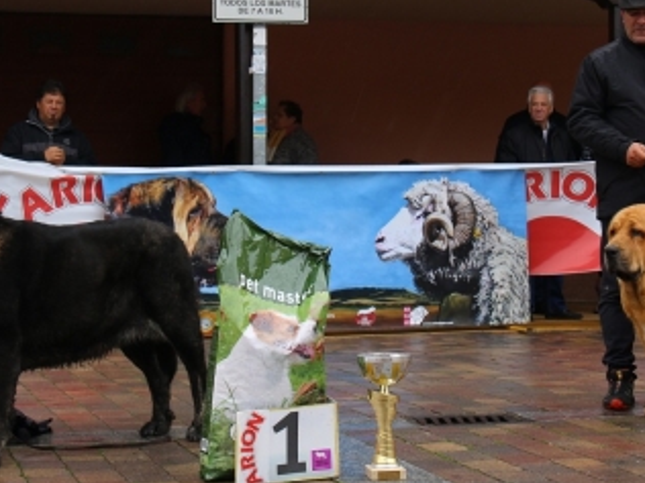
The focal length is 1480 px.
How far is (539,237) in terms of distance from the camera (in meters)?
10.9

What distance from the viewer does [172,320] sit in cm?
589

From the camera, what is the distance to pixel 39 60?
14.4m

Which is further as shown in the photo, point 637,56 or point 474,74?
point 474,74

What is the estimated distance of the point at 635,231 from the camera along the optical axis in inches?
240

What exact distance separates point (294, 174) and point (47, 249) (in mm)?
4769

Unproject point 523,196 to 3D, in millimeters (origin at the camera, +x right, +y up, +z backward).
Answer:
(1469, 328, -10754)

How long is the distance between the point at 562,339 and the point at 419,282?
1.09 m

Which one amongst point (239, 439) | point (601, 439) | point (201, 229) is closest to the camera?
point (239, 439)

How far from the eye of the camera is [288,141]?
12.9m

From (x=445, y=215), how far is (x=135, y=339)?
4.99 metres

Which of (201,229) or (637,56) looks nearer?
(637,56)

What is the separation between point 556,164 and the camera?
1085 cm

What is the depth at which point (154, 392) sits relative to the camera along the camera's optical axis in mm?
6155

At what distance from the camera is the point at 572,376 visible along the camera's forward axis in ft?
26.8

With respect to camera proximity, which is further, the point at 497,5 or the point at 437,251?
the point at 497,5

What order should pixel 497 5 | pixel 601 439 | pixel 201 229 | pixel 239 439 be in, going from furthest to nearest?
pixel 497 5
pixel 201 229
pixel 601 439
pixel 239 439

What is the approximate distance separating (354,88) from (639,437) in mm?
9324

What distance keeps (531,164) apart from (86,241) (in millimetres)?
5715

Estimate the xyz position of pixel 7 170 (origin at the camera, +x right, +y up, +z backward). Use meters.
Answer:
(-2.09, 0.47, -9.87)

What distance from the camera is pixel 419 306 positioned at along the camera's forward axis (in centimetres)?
1056

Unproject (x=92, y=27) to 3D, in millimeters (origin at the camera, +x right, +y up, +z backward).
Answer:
(-2235, 2088, -14473)

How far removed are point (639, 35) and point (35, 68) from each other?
868 cm
